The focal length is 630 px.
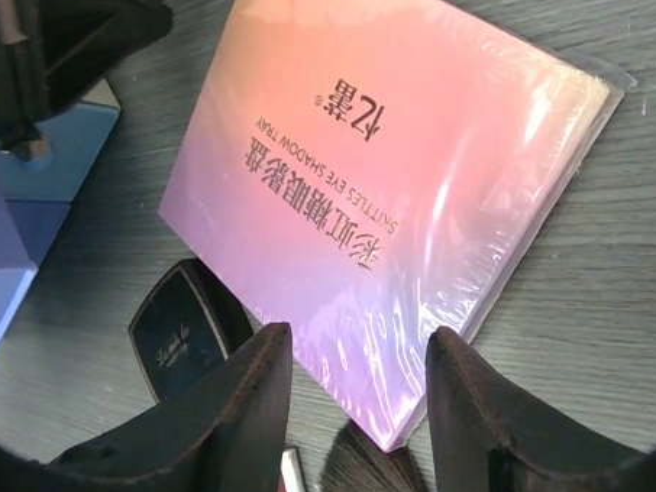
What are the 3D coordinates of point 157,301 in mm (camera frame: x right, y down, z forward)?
(-84, 28, 314)

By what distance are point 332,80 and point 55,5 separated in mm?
103

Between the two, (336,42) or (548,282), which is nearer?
(548,282)

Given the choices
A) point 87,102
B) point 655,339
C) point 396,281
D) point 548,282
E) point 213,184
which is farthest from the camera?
point 87,102

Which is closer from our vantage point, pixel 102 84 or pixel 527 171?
pixel 527 171

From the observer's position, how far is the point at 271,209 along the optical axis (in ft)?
0.88

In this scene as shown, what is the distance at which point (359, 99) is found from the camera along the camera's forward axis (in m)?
0.24

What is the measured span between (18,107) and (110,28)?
2.11 inches

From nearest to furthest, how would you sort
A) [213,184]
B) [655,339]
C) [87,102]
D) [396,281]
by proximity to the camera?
[655,339] → [396,281] → [213,184] → [87,102]

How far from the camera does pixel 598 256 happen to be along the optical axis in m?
0.19

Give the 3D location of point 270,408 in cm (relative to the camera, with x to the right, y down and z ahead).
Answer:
(-1.0, 3.0, 11.4)

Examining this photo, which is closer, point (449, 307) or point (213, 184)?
point (449, 307)

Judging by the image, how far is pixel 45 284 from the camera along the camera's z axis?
428 millimetres

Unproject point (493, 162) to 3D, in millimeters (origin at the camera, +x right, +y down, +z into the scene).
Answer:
(53, -27, 198)

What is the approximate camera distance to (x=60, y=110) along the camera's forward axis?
252 mm

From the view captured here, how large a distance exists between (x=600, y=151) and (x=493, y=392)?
0.12 metres

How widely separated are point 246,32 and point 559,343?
0.18 meters

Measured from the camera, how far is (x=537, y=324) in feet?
0.66

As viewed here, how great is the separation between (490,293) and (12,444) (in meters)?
0.41

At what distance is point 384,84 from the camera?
0.751ft

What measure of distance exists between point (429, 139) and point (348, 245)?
5.2 cm

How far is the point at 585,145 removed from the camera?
0.605ft

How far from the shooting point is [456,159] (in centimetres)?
20.8
